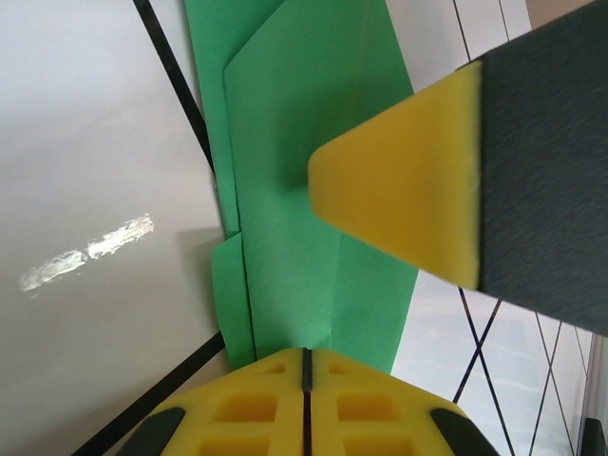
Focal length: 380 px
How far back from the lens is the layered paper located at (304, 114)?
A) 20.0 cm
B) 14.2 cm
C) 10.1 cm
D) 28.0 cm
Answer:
C)
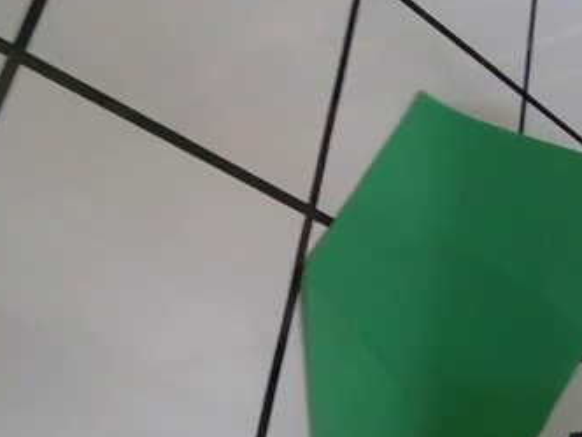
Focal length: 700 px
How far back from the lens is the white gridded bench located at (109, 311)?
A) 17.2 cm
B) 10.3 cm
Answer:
A)
